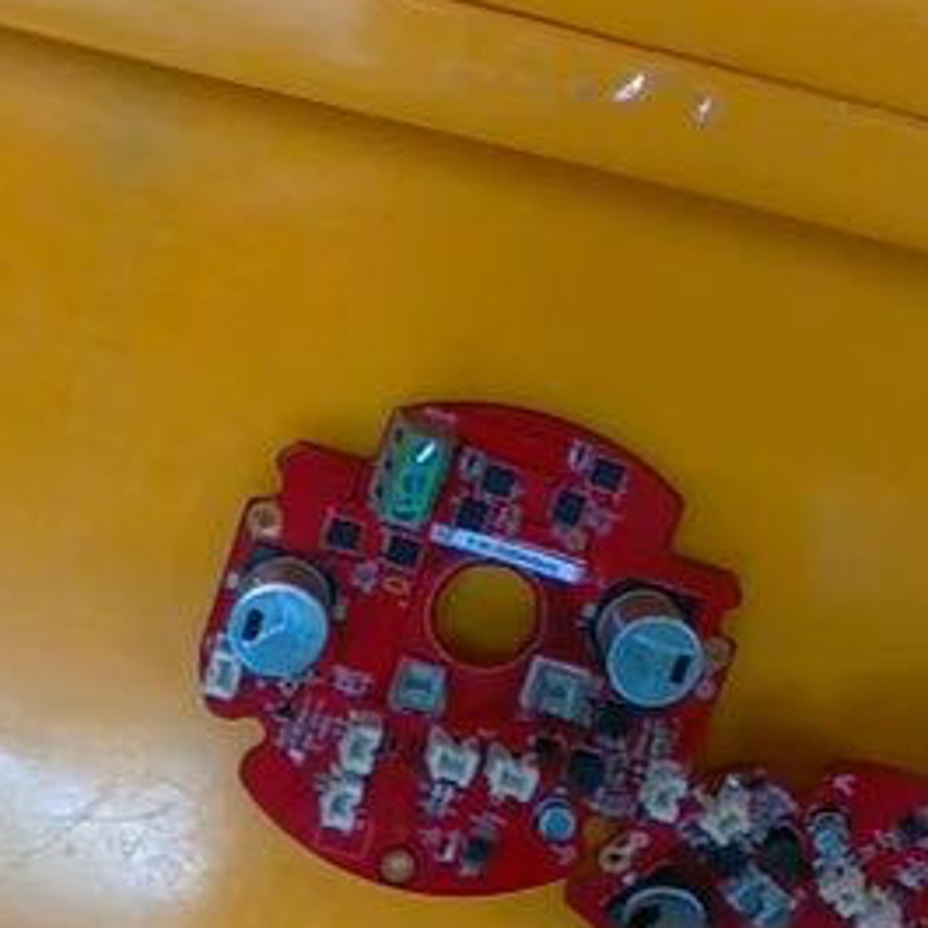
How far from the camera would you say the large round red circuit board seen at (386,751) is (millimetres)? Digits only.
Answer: 246
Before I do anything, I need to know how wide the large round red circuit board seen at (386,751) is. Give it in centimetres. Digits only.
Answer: 9.2
